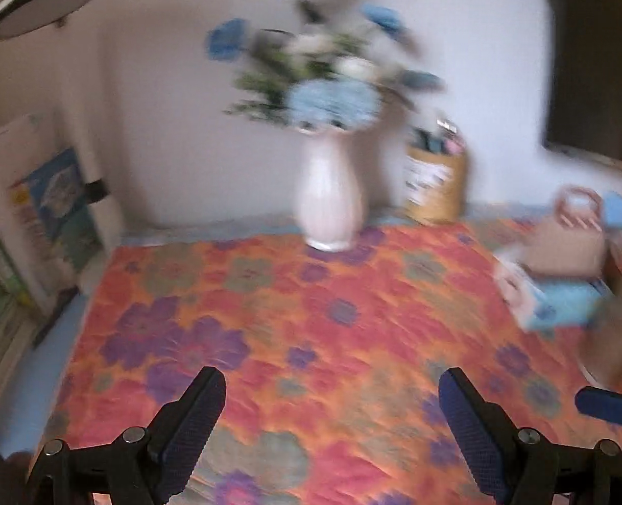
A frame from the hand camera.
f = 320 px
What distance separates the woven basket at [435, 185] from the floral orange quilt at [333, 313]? About 248 mm
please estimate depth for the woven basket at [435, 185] About 429 mm
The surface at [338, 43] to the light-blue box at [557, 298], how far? About 383 mm
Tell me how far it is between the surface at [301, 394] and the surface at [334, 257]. About 203 mm
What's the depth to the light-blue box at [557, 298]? About 251 mm
